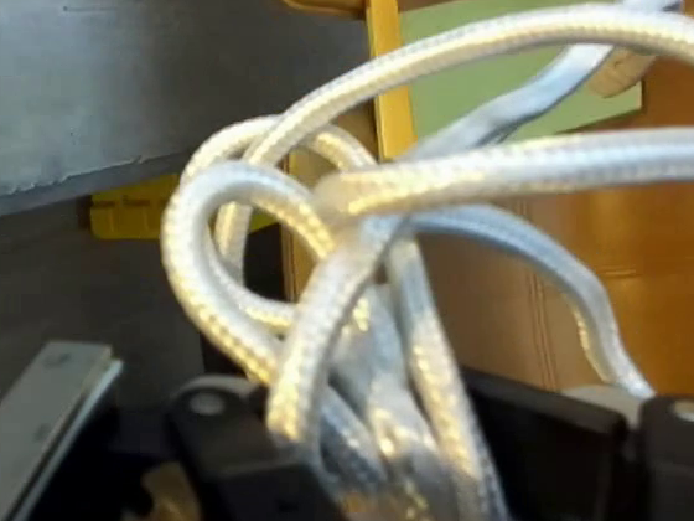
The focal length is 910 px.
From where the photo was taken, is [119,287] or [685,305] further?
[119,287]

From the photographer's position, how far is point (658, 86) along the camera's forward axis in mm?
751

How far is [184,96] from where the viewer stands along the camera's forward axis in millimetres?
810

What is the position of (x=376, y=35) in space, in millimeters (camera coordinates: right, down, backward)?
(18, -151, -621)

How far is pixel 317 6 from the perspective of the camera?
59.5 centimetres

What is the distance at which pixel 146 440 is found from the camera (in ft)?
0.413

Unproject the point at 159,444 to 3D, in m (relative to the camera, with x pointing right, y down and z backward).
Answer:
(-0.026, 0.026, -0.125)

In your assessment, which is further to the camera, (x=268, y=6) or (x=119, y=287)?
(x=119, y=287)

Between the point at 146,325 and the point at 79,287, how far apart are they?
0.189 metres

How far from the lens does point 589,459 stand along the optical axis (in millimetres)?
138

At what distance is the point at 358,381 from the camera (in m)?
0.144

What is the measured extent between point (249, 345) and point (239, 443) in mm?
29

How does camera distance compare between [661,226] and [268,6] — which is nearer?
[661,226]

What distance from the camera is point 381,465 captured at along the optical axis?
0.461 ft

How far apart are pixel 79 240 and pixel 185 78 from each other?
3.012 ft

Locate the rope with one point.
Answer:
(635, 160)

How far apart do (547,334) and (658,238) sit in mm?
115

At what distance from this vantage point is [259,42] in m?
0.908
